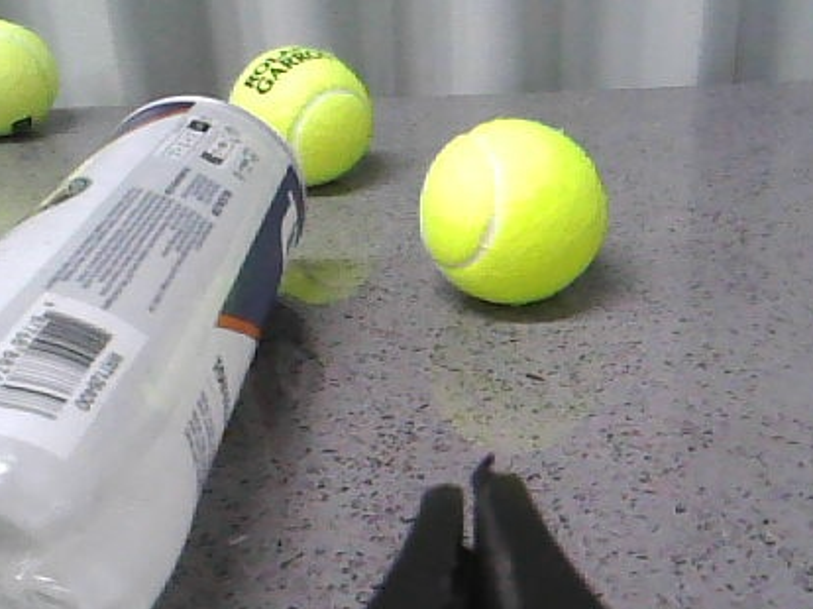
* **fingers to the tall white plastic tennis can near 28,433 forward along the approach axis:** 6cm
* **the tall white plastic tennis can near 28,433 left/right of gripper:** left
